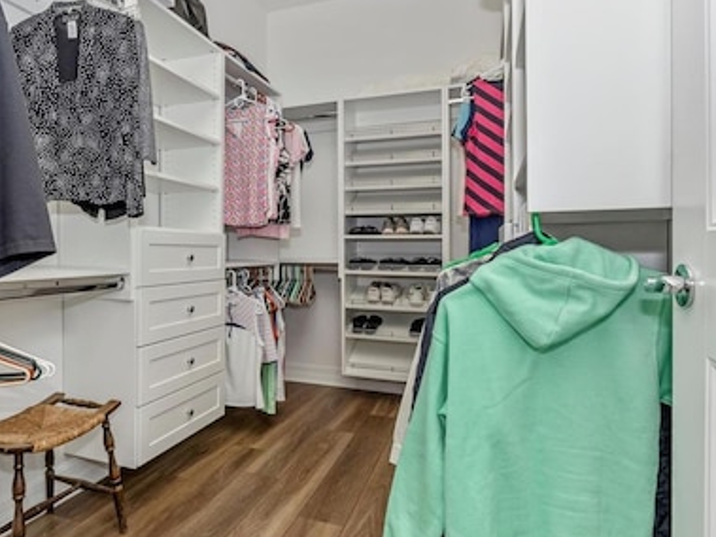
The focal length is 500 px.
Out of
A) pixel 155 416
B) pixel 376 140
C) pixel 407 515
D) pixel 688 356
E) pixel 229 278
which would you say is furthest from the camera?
pixel 376 140

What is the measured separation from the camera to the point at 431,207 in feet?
10.7

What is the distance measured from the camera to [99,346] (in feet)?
6.03

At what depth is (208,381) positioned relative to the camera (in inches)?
90.2

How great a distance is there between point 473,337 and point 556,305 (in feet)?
0.56

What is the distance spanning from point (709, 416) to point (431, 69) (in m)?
3.09

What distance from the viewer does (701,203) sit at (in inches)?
33.1

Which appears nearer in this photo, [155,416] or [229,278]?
[155,416]

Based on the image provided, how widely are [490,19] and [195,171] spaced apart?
7.23 feet

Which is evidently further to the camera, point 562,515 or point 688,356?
point 562,515

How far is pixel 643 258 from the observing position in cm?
148

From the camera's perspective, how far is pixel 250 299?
8.78 ft

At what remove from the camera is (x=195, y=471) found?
2152 mm

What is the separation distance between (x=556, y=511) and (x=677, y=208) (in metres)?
0.65

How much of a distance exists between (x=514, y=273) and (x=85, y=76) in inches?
57.1

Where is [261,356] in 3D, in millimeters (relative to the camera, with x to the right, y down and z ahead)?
(-540, 477, 2682)

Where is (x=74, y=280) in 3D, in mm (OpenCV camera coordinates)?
(-988, 42, 1611)

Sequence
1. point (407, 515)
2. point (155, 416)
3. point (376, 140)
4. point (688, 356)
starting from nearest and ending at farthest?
point (688, 356)
point (407, 515)
point (155, 416)
point (376, 140)

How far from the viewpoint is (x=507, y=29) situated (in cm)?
216

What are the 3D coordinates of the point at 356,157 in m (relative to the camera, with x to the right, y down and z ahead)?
(-0.04, -0.76, 3.45)

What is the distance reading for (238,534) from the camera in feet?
5.62

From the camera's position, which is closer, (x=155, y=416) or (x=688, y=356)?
(x=688, y=356)

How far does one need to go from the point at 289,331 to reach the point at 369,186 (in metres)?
1.26
